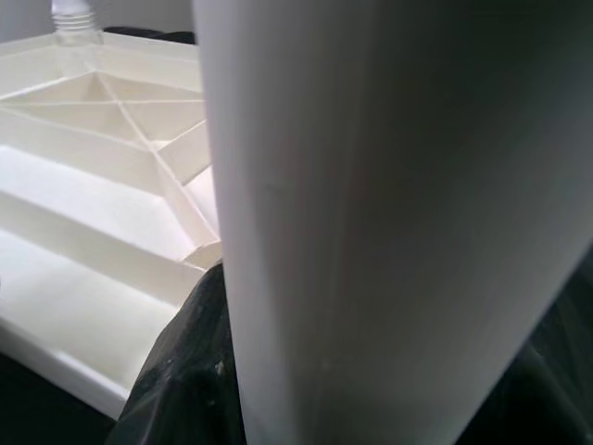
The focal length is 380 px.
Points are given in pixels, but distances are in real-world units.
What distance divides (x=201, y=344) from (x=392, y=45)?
0.161ft

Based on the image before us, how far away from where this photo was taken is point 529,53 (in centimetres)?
3.9

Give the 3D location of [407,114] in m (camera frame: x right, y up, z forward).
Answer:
(0.012, 0.011, 0.041)

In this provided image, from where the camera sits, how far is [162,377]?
0.056 m

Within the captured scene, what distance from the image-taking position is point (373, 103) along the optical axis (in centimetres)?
4.1

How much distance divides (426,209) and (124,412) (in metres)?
0.053

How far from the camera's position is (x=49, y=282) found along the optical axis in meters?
0.186

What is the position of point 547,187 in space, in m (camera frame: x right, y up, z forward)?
(0.031, 0.004, 0.046)

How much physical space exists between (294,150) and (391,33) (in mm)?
16

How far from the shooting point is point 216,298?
0.065 m

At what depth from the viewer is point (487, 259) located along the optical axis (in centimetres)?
5.0

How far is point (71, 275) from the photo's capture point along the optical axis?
0.190 meters

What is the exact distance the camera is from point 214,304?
0.210 ft

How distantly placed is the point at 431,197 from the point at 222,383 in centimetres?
4.0

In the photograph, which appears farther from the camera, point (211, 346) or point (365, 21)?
point (211, 346)

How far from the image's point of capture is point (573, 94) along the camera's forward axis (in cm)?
4.1

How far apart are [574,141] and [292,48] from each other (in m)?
0.034

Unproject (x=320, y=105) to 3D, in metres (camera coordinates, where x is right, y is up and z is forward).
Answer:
(0.003, 0.013, 0.042)

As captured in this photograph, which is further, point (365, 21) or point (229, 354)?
point (229, 354)
